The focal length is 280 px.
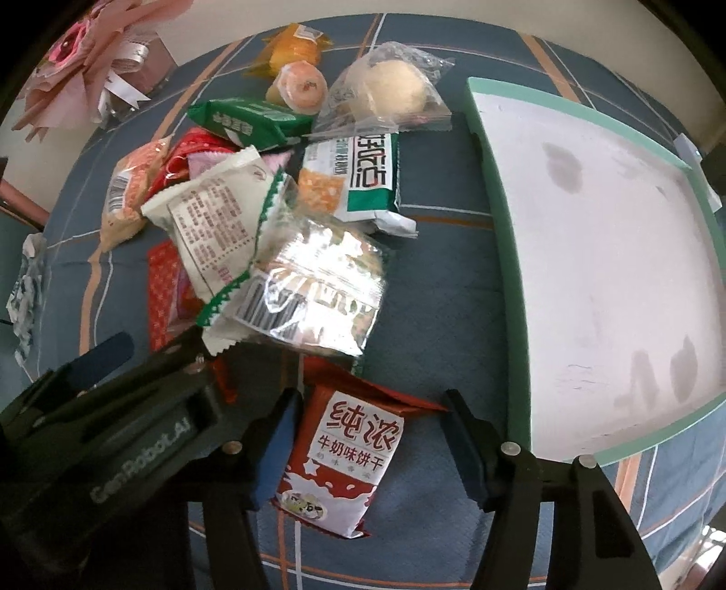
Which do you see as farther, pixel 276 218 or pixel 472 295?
pixel 472 295

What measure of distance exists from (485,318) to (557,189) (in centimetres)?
10.6

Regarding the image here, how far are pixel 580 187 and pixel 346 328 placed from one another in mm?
184

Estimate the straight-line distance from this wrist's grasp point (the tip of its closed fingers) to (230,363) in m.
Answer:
0.073

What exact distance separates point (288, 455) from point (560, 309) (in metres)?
0.147

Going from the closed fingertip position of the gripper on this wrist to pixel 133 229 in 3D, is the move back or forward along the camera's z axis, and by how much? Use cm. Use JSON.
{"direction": "forward", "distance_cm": 2.4}

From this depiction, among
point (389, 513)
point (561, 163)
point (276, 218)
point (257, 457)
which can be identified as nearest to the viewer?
point (257, 457)

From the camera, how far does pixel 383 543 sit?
0.110 metres

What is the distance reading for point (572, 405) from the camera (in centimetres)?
11.3

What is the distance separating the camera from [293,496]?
0.094 metres

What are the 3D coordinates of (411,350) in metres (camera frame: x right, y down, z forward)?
(0.021, 0.016, 0.129)

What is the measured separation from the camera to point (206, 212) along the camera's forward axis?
9.2 centimetres

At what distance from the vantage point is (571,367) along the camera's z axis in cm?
11.7

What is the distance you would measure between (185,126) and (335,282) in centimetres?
23.8

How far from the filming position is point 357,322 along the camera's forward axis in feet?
0.342

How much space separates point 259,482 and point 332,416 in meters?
0.044

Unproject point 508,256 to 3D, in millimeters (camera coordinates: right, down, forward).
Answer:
(71, -30, 126)

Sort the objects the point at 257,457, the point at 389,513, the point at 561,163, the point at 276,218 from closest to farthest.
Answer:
1. the point at 257,457
2. the point at 276,218
3. the point at 389,513
4. the point at 561,163

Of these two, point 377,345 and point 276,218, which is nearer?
point 276,218

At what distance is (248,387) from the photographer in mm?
129

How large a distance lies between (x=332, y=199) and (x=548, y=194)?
0.133 m

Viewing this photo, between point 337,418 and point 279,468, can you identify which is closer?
point 279,468

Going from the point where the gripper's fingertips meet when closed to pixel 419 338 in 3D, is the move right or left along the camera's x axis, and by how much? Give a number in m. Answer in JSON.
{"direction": "right", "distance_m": 0.023}

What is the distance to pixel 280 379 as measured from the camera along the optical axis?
0.419 ft

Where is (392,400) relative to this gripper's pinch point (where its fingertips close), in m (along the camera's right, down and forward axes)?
(0.009, -0.003, -0.019)

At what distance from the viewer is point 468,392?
12.3cm

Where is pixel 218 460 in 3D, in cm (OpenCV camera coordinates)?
(-4.5, 4.3, 6.7)
